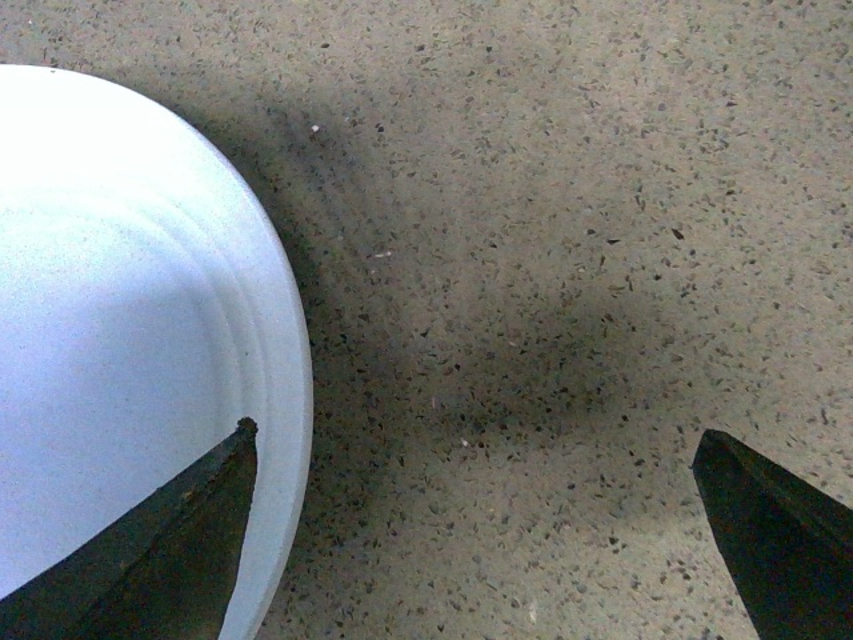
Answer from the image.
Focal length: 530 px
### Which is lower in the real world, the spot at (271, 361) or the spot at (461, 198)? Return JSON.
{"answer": "spot at (461, 198)"}

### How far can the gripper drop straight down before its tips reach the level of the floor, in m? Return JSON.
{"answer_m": 0.061}

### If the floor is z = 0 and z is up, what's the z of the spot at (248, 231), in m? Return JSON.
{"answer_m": 0.023}

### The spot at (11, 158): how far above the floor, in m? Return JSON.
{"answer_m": 0.018}

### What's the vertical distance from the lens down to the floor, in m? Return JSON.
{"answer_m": 0.164}

